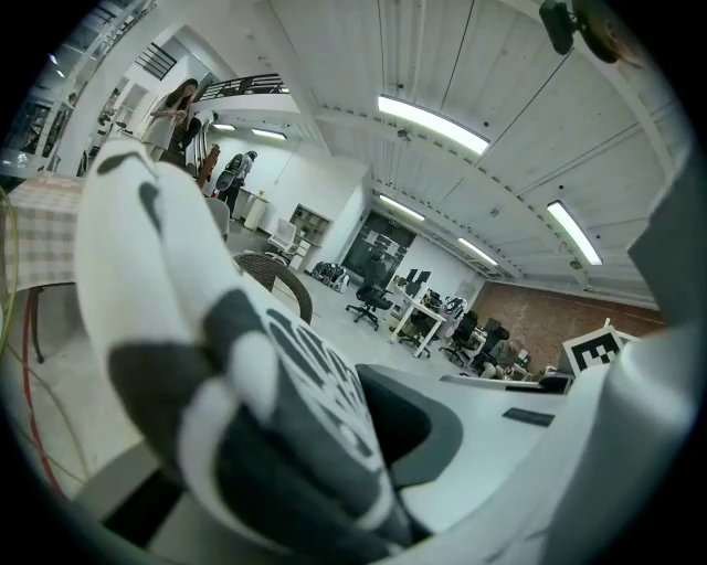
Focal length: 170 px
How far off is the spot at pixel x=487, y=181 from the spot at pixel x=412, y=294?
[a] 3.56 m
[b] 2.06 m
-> [b] 2.06 m
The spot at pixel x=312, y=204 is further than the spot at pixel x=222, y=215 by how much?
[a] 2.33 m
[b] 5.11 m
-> [a] 2.33 m
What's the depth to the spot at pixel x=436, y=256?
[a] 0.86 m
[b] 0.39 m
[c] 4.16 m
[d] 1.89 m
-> [c] 4.16 m
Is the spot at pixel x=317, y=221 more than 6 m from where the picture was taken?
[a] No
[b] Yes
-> [a] No
